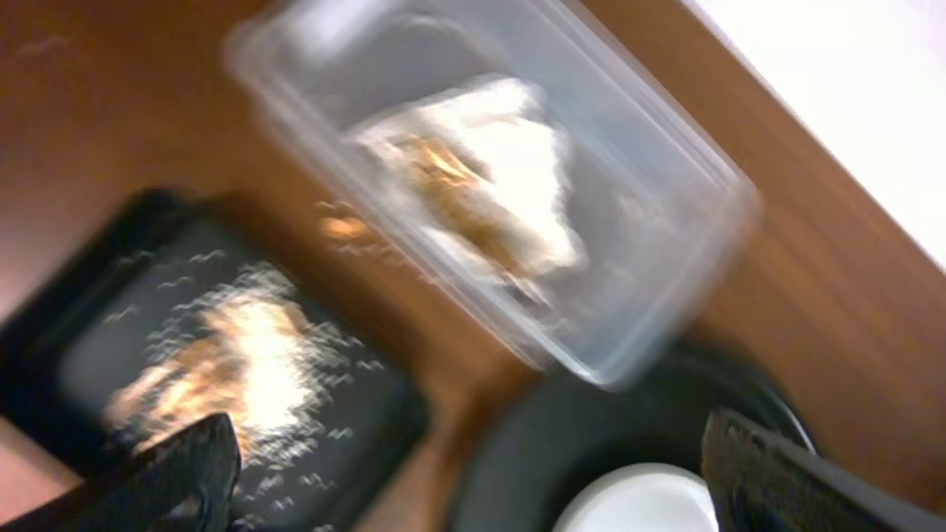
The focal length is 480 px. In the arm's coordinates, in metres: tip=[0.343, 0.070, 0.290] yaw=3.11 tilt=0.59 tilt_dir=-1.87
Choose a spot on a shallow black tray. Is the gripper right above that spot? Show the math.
Shallow black tray: at (74, 345)
Where the gripper would land: (406, 348)
Gap right in the image ≈ -0.242 m
Gap up in the image ≈ 0.001 m
Image right, in the arm's axes = (cos(yaw), sin(yaw)) = (cos(3.11), sin(3.11)) = (-1.000, 0.032)
Image up, in the arm's axes = (-sin(yaw), cos(yaw)) = (-0.032, -1.000)
Move = gap right × image right + gap up × image up = -0.242 × (-1.000, 0.032) + 0.001 × (-0.032, -1.000) = (0.242, -0.009) m
New position = tip + move = (0.343, 0.070) + (0.242, -0.009) = (0.585, 0.061) m
Length of the move = √(0.242² + (-0.009)²) = 0.242 m
Lined up (within 0.02 m)? 0.242 ≥ 0.02, so no
